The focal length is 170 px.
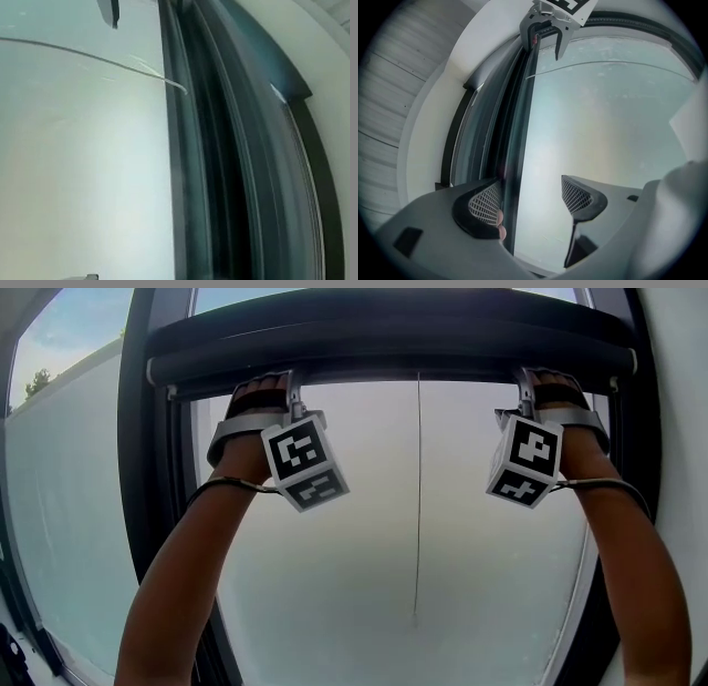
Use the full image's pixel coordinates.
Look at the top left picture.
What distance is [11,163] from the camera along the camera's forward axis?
103mm

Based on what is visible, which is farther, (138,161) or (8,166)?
(138,161)

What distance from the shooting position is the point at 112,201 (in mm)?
139

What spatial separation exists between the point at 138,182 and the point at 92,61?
0.521ft

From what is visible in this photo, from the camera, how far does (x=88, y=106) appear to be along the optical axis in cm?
17.1

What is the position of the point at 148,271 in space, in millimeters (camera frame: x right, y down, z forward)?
(-21, 115, 124)

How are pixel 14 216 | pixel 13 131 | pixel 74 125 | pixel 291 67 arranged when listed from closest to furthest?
pixel 14 216
pixel 13 131
pixel 74 125
pixel 291 67

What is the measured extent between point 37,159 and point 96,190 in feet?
0.186

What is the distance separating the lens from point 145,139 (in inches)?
7.49

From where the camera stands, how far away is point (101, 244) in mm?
115

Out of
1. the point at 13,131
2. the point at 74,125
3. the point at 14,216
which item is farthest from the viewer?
the point at 74,125

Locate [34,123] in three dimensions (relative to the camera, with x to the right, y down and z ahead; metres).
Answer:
(-0.122, -0.022, 0.130)

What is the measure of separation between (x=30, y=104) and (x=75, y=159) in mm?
70

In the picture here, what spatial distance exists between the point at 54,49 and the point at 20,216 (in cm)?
19.2

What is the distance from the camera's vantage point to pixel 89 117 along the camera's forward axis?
166 mm

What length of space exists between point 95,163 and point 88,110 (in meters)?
0.059

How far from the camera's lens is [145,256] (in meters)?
0.130

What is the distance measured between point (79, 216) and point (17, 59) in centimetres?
17.7

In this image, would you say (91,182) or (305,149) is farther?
(305,149)

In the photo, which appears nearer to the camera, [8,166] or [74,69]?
[8,166]

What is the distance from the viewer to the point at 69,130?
0.485 ft

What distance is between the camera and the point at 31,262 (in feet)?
0.258

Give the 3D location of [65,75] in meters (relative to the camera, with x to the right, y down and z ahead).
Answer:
(-0.115, -0.077, 0.173)
